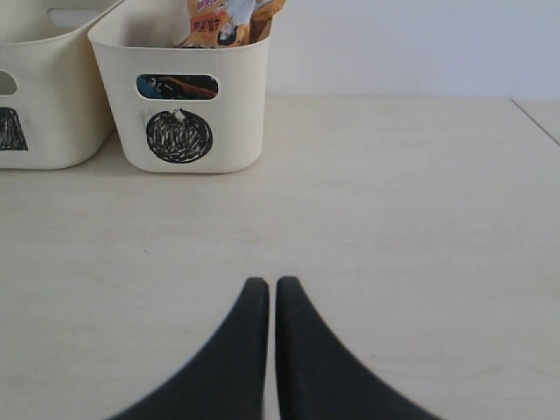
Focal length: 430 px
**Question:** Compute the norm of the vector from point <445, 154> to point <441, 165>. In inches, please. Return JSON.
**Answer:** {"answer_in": 1.2}

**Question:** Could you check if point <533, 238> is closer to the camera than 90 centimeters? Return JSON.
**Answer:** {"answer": true}

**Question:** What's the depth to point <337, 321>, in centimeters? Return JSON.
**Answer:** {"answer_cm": 32.2}

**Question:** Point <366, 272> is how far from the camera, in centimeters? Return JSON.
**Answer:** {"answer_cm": 36.4}

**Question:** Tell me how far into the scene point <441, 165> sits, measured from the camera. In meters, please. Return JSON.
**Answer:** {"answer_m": 0.508}

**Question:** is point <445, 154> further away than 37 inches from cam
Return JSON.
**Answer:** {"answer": false}

